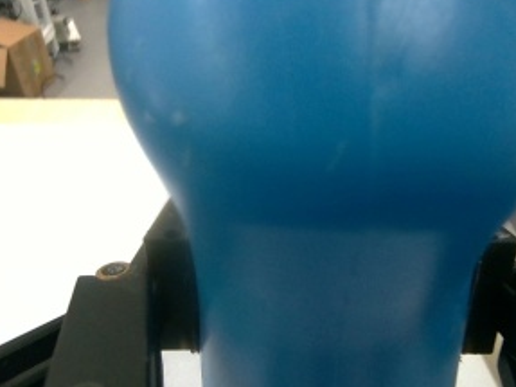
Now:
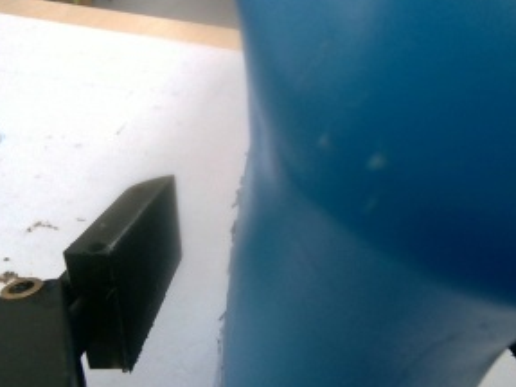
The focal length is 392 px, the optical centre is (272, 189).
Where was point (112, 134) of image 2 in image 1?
[102, 242]
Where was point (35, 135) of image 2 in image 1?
[29, 257]
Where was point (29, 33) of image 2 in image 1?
[6, 142]
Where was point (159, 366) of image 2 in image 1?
out of view
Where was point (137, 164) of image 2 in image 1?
hidden
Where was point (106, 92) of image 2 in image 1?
[90, 196]
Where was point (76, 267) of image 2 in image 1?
on the gripper
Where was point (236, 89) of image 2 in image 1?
hidden
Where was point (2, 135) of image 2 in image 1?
out of view
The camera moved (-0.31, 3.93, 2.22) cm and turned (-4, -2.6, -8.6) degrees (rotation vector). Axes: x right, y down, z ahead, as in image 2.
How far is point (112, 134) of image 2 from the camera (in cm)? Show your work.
Match in image 1: (102, 242)
Lens distortion: small
With the camera's turn undone = (102, 242) rotated by (4, 2.6, 8.6) degrees = (120, 190)
Parallax in y = 190 − 134 = 56 px
Pixels from centre = 190 − 189 = 1 px
Depth = (focal length × move down − pixels from centre × move ahead) ÷ parallax = (392 × 3.93 − 1 × 2.22) ÷ 56 = (1540.56 − 2.22) ÷ 56 = 1538.34 ÷ 56 = 27.5 cm
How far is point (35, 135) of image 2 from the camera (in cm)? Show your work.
Match in image 1: (29, 257)
Lens distortion: small
With the camera's turn undone = (29, 257) rotated by (4, 2.6, 8.6) degrees = (49, 193)
Parallax in y = 193 − 135 = 58 px
Pixels from centre = 193 − 189 = 4 px
Depth = (focal length × move down − pixels from centre × move ahead) ÷ parallax = (392 × 3.93 − 4 × 2.22) ÷ 58 = (1540.56 − 8.88) ÷ 58 = 1531.68 ÷ 58 = 26.4 cm
